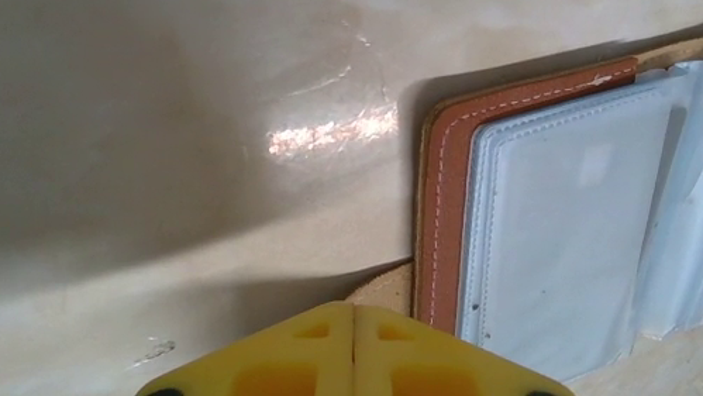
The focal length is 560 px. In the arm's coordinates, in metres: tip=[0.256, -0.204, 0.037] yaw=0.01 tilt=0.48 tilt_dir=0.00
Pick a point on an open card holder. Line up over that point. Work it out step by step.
Open card holder: pixel (571, 210)
Spot straight below the gripper: (297, 249)
Error right in the image ≈ 0.065 m
Error up in the image ≈ -0.004 m
Image right, in the arm's axes = (cos(yaw), sin(yaw)) = (cos(0.01), sin(0.01)) = (1.000, 0.010)
Image up, in the arm's axes = (-sin(yaw), cos(yaw)) = (-0.010, 1.000)
Move = error right · image right + error up · image up = 0.065 · (1.000, 0.010) + (-0.004) · (-0.010, 1.000) = (0.065, -0.003) m
Target = tip + move = (0.256, -0.204) + (0.065, -0.003) = (0.321, -0.207) m
Distance to move = √(0.065² + (-0.003)²) = 0.065 m
Lined up before the move (within 0.02 m)? 0.065 ≥ 0.02, so no
